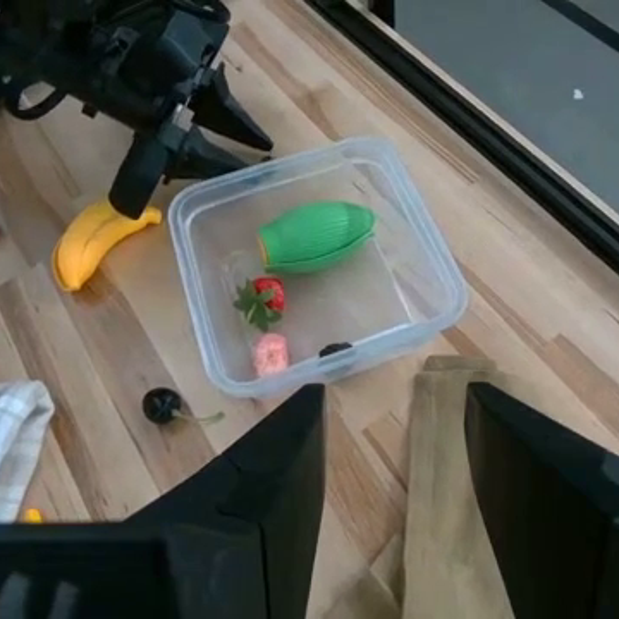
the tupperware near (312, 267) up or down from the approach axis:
down
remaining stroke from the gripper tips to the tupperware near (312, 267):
302 millimeters
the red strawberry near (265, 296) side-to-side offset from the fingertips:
70 millimeters left
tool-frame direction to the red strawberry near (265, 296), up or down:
down
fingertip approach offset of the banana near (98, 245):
337 millimeters
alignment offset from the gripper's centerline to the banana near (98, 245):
211 millimeters left, 52 millimeters down
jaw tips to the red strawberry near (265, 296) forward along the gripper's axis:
278 millimeters
